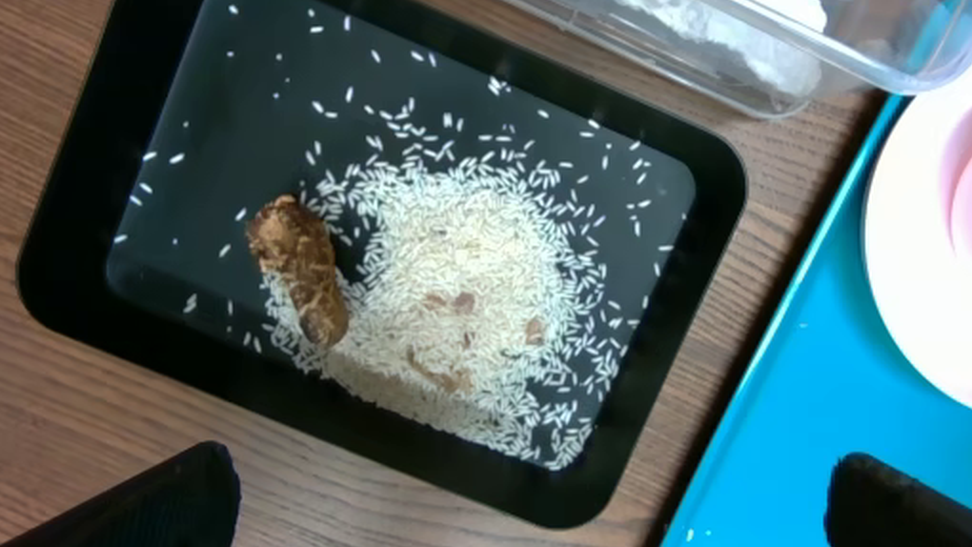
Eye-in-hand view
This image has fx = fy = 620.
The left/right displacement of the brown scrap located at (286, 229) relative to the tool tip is 108 millimetres left.
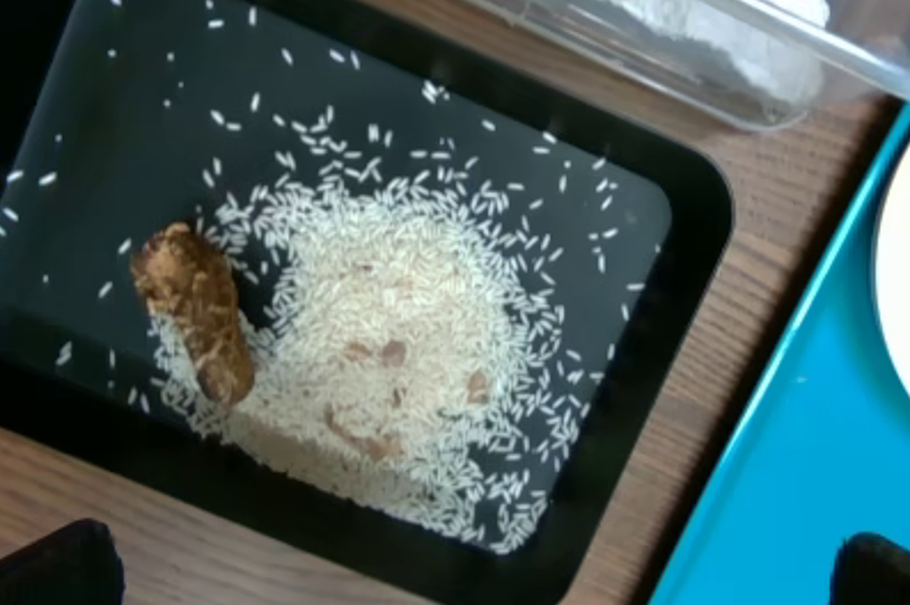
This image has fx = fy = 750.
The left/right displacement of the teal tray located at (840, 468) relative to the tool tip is 151 millimetres right.
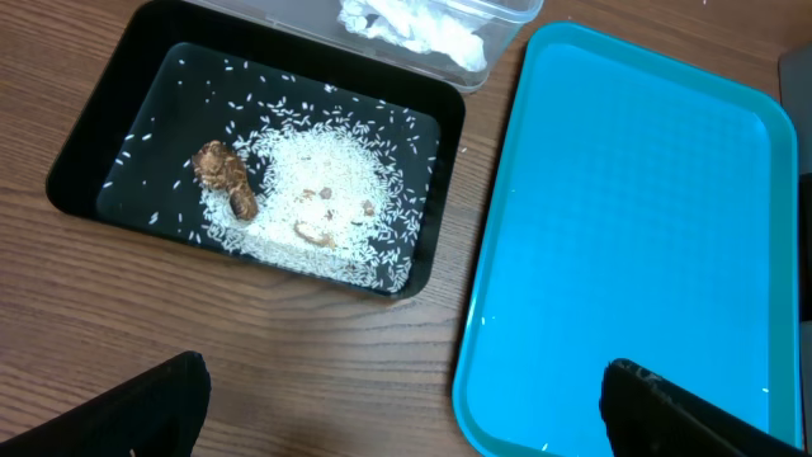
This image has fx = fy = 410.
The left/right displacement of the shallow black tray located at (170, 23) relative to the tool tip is 195 millimetres left.
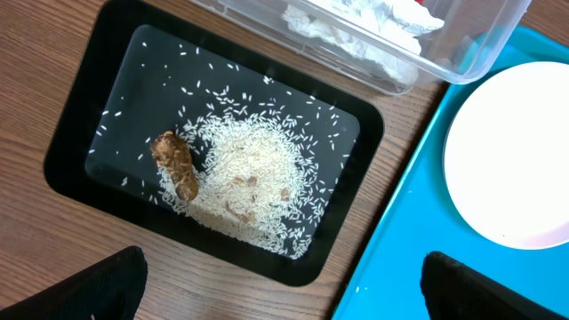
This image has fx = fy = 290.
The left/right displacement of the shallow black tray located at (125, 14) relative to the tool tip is 145 millimetres left.
